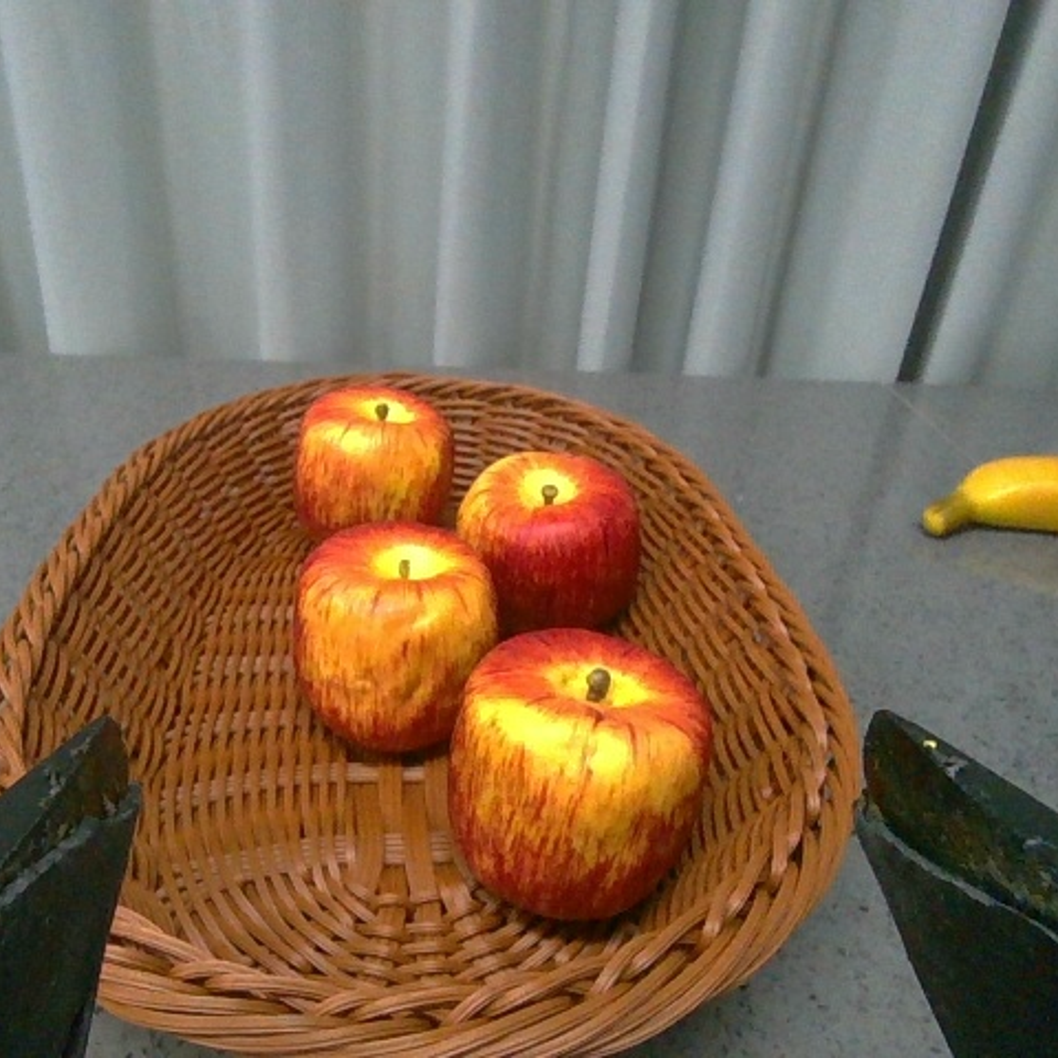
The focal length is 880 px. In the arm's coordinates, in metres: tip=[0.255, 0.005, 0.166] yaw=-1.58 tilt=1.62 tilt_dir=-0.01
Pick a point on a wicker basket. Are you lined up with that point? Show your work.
Wicker basket: pixel (300, 913)
Spot straight below the gripper: below the picture
Error right in the picture ≈ -0.035 m
Error up in the picture ≈ 0.082 m
Picture right, in the arm's axes = (cos(yaw), sin(yaw)) = (cos(-1.58), sin(-1.58)) = (-0.009, -1.000)
Picture up, in the arm's axes = (-sin(yaw), cos(yaw)) = (1.000, -0.009)
Move = error right × picture right + error up × picture up = -0.035 × (-0.009, -1.000) + 0.082 × (1.000, -0.009) = (0.082, 0.034) m
New position = tip + move = (0.255, 0.005) + (0.082, 0.034) = (0.337, 0.039) m
Distance to move = √(0.082² + 0.034²) = 0.089 m
Lined up (within 0.02 m)? 0.089 ≥ 0.02, so no
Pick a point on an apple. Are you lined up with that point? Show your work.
Apple: pixel (580, 739)
Spot straight below the gripper: below the picture
Error right in the picture ≈ 0.032 m
Error up in the picture ≈ 0.076 m
Picture right, in the arm's axes = (cos(yaw), sin(yaw)) = (cos(-1.58), sin(-1.58)) = (-0.009, -1.000)
Picture up, in the arm's axes = (-sin(yaw), cos(yaw)) = (1.000, -0.009)
Move = error right × picture right + error up × picture up = 0.032 × (-0.009, -1.000) + 0.076 × (1.000, -0.009) = (0.076, -0.033) m
New position = tip + move = (0.255, 0.005) + (0.076, -0.033) = (0.331, -0.028) m
Distance to move = √(0.076² + (-0.033)²) = 0.083 m
Lined up (within 0.02 m)? 0.083 ≥ 0.02, so no
